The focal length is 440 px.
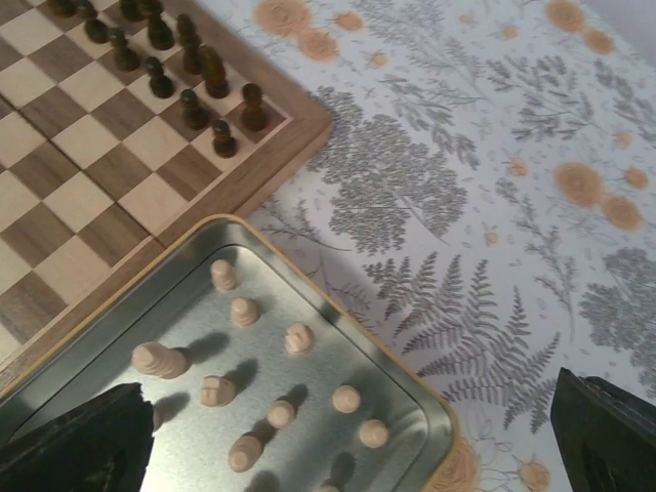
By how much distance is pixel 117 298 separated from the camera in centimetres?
23.0

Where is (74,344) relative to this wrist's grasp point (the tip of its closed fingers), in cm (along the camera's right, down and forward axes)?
(-13.5, 1.5, 13.3)

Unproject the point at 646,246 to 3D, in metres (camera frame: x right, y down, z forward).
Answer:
(0.250, 0.000, 0.329)

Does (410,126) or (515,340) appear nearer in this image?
(515,340)

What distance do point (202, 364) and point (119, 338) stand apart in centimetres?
5.2

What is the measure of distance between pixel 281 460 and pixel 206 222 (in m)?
0.144

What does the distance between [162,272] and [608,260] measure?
0.314 meters

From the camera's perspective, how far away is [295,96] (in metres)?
0.313

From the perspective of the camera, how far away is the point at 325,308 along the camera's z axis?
0.270 meters

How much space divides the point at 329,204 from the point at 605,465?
0.253 metres

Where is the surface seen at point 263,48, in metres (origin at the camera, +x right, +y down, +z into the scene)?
(-0.051, -0.159, 0.357)

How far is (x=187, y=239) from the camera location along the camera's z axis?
0.798ft

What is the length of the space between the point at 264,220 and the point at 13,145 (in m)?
0.161

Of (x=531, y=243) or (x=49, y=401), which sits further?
(x=531, y=243)

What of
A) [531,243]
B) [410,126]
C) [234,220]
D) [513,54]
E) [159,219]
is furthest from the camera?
[513,54]

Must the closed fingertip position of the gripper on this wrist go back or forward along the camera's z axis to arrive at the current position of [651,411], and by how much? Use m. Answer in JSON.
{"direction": "back", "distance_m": 0.024}

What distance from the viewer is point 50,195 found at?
0.275m

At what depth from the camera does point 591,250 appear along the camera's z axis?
0.323m

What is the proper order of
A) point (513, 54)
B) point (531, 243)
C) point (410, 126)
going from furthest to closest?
point (513, 54) > point (410, 126) > point (531, 243)

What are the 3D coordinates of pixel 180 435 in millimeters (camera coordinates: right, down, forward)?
(-85, 109, 257)

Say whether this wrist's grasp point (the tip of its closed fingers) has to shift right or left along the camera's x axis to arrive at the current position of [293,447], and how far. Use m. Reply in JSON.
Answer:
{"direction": "left", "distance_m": 0.027}

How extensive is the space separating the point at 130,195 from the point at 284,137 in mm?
105

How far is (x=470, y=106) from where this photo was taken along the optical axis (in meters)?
0.357

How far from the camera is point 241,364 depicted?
27.3cm

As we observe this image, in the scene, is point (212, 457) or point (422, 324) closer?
point (212, 457)

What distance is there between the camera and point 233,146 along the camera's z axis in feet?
0.953

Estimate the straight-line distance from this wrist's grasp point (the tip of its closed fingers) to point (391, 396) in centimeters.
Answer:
19.1
